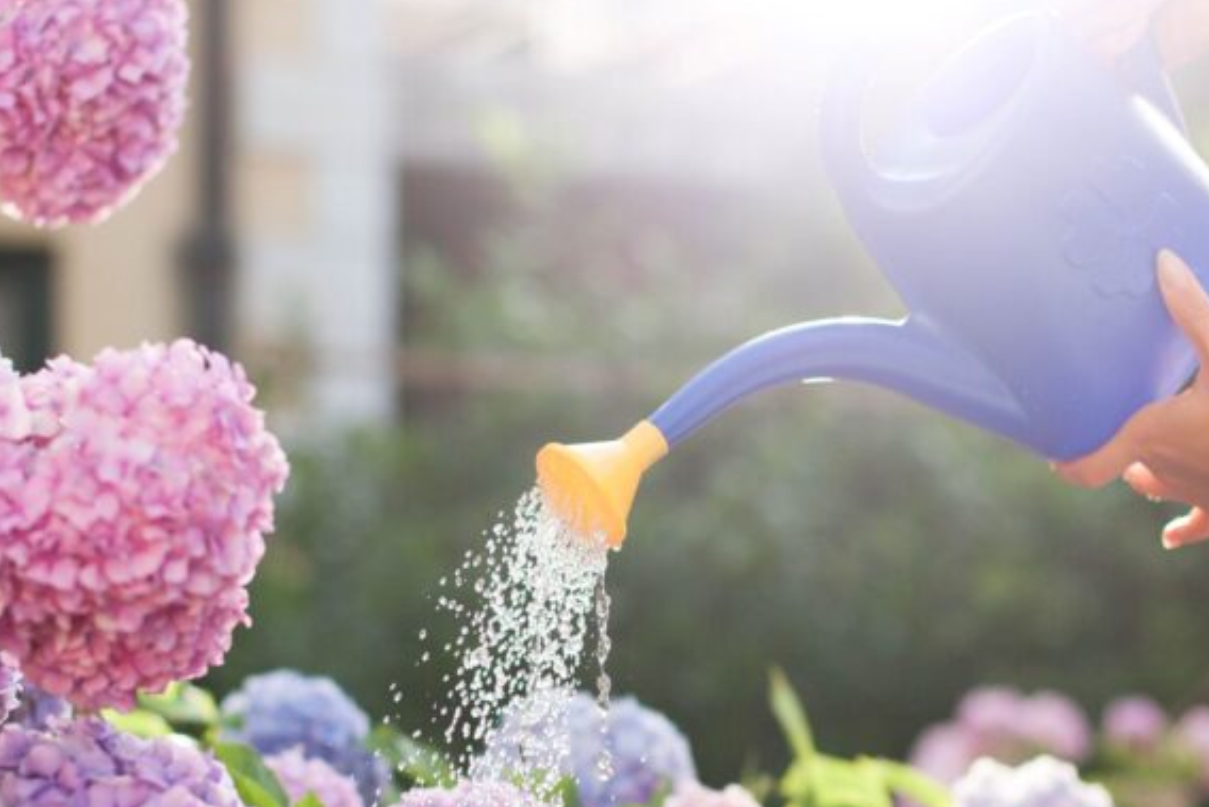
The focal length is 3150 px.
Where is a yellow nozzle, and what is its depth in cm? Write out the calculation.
Pixel: (599, 478)
Edge pixels: (550, 507), (667, 439)
Apparent size = sqrt((667 - 550)^2 + (507 - 439)^2) = 135 px
Actual size ≈ 6.5 cm
Distance = focal length * actual size / apparent size = 3150 * 6.5 / 135 = 151.7 cm
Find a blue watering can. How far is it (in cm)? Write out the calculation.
Pixel: (988, 262)
Edge pixels: (556, 505), (1190, 145)
Apparent size = sqrt((1190 - 556)^2 + (505 - 145)^2) = 729 px
Actual size ≈ 36.9 cm
Distance = focal length * actual size / apparent size = 3150 * 36.9 / 729 = 159.4 cm
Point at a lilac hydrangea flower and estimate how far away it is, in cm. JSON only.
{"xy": [94, 516], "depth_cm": 132.0}
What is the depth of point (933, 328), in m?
1.622
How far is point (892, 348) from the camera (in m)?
1.604
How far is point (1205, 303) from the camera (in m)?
1.580
